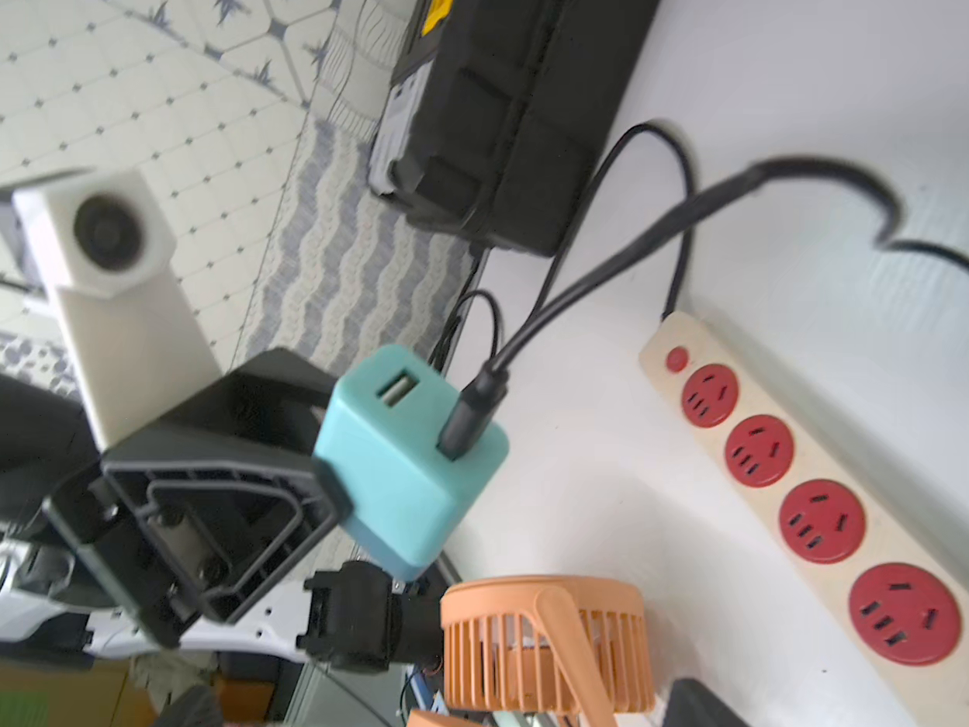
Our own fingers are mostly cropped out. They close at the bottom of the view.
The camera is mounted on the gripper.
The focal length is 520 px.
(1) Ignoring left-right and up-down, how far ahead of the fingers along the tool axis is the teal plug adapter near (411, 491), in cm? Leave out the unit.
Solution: 4.9
